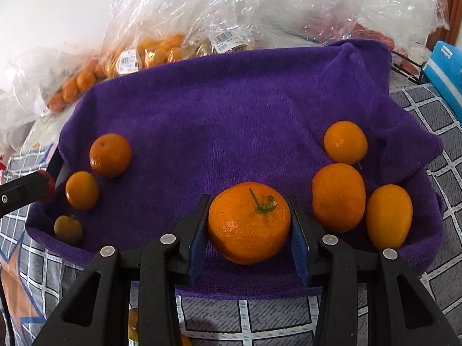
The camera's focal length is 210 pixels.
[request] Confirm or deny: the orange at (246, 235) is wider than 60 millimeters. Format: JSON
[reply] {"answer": false}
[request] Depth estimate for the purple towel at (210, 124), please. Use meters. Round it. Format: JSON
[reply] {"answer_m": 0.18}
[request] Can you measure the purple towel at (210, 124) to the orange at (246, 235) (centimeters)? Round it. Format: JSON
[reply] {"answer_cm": 12}
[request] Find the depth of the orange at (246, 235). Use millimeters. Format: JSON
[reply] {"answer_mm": 85}
